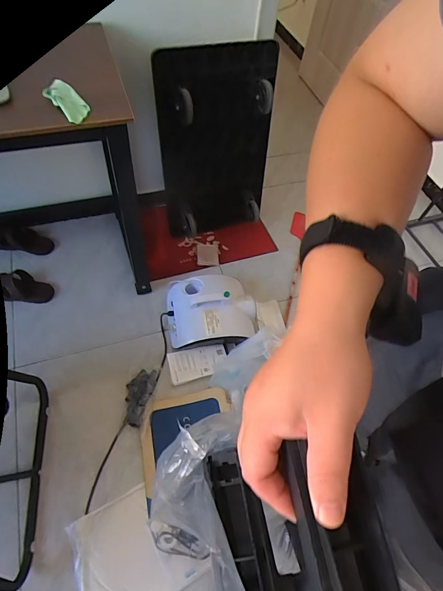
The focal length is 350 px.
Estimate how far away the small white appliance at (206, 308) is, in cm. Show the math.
Edge pixels: (167, 308), (256, 308)
Physical size ≈ 31.4 cm
Apparent size = 256 − 167 = 89 px
Distance = focal length × physical size ÷ apparent size = 350 × 31.4 ÷ 89 = 123.5 cm
